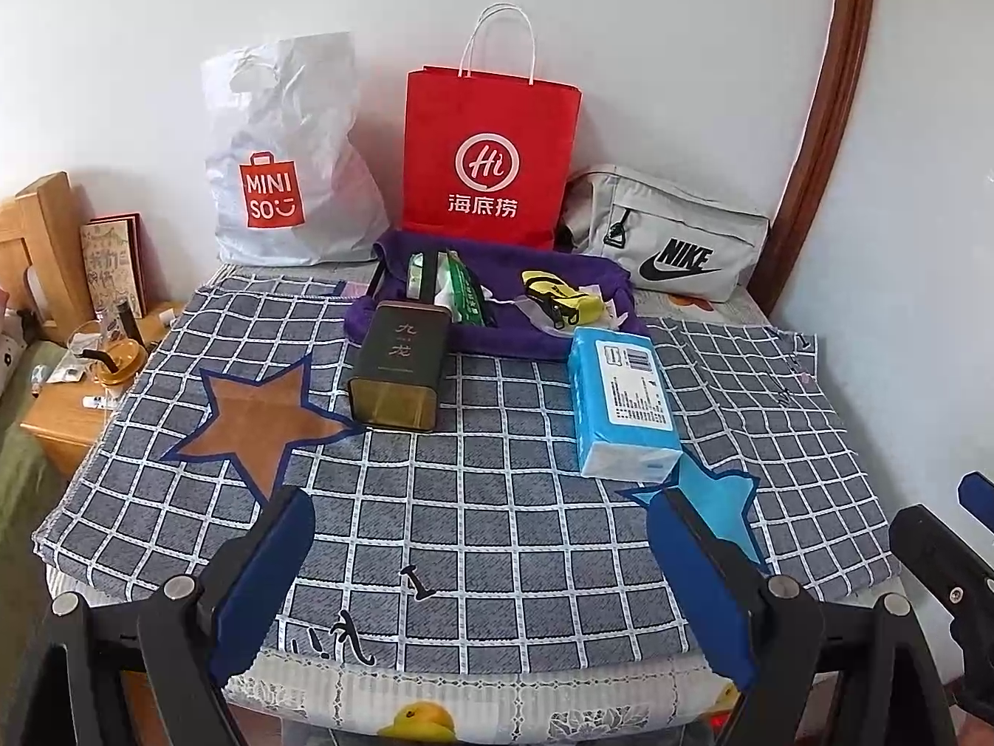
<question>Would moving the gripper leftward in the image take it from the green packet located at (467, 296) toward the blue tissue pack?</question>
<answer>No.</answer>
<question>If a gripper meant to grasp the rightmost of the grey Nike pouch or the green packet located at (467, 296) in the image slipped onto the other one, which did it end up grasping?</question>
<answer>The green packet.</answer>
